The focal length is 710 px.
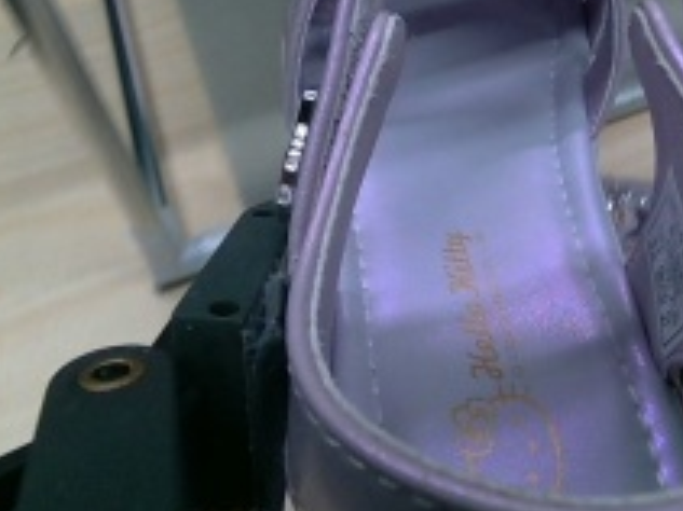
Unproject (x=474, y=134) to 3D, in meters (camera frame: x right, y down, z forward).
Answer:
(0.026, -0.024, 0.135)

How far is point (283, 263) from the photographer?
8.9 cm

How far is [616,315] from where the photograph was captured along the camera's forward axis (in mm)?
102

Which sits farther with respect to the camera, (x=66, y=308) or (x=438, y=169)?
(x=66, y=308)

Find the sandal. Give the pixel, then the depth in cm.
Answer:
[509,276], 11.2 cm

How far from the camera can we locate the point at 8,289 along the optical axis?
26.4 centimetres

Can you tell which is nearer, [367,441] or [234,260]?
[367,441]

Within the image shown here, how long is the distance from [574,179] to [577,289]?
2.6 cm

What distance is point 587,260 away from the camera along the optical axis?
4.36 inches

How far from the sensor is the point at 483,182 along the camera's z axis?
0.416ft

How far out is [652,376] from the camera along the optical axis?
0.09 meters

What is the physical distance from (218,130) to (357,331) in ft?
0.64

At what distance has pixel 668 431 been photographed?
9.1cm

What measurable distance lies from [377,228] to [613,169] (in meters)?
0.16

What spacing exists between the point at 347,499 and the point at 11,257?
24.0cm

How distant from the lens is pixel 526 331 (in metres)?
0.10

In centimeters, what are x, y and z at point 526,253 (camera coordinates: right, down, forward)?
(3.1, 0.0, 11.4)

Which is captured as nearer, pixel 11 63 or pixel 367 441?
pixel 367 441
